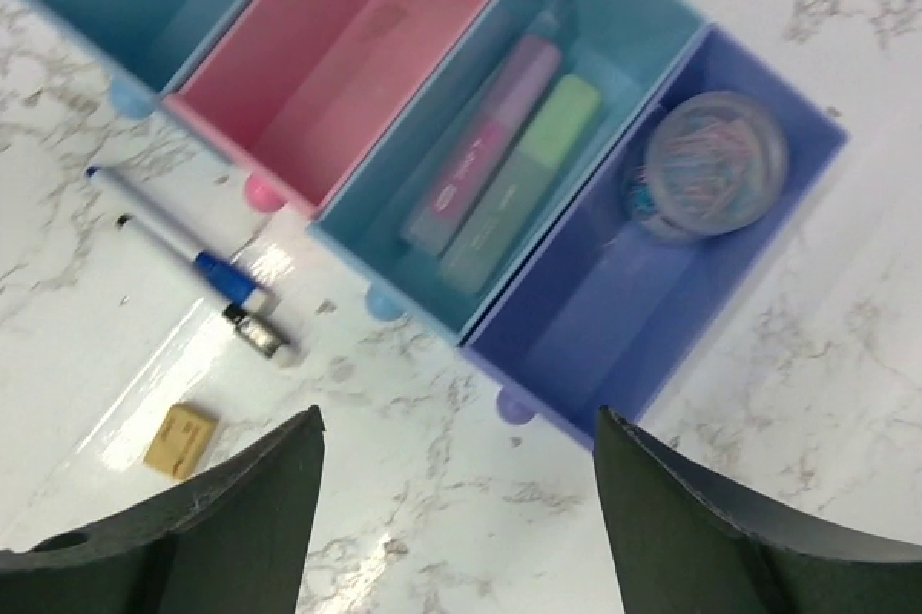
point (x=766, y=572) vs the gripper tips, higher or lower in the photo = lower
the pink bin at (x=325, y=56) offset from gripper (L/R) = 2.6 inches to the left
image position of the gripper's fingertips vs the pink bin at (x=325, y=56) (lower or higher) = lower
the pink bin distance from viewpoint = 11.9 inches
